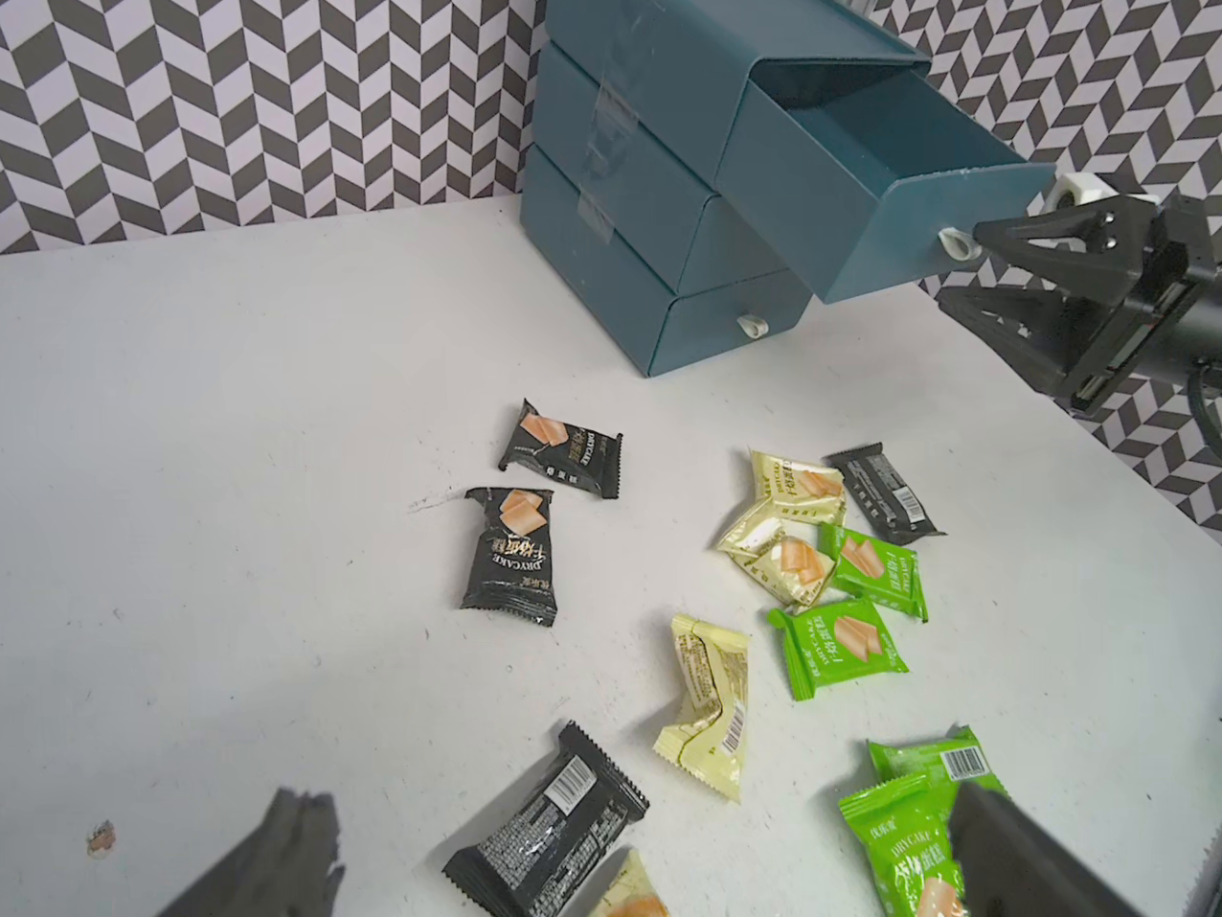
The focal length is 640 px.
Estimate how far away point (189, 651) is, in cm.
31.2
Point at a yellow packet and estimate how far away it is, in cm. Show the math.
Location: (802, 488)
Edge pixels: (754, 480), (845, 501)
Apparent size = √((845 - 754)² + (501 - 480)²) = 93 px
Physical size ≈ 6.8 cm
Distance from the camera = focal length × physical size / apparent size = 640 × 6.8 / 93 = 46.8 cm
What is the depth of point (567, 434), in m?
0.452
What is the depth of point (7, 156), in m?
0.401
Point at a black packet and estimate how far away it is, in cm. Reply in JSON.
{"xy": [521, 875], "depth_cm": 27.8}
